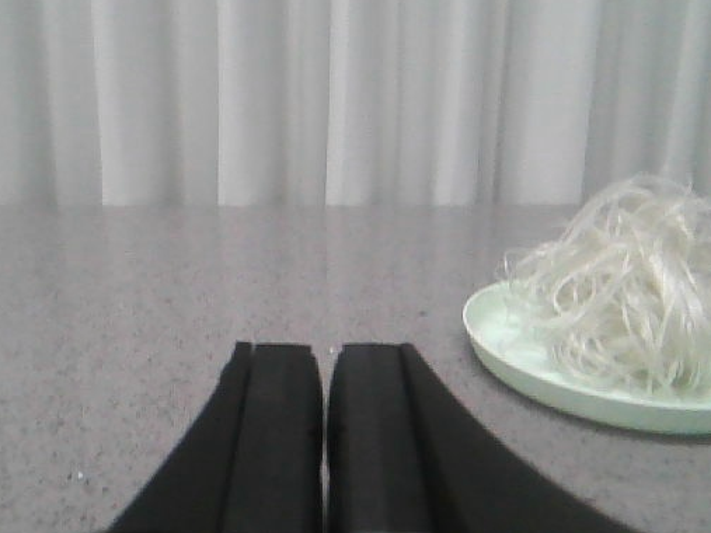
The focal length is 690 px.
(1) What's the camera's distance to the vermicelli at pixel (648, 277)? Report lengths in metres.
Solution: 0.363
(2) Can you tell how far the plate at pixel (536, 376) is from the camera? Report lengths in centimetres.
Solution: 35.4
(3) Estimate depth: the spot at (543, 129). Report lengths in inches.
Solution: 32.1
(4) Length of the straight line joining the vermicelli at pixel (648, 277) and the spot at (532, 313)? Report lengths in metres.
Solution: 0.097
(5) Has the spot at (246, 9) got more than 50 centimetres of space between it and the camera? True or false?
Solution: True
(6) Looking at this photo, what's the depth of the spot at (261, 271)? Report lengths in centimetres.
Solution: 57.0
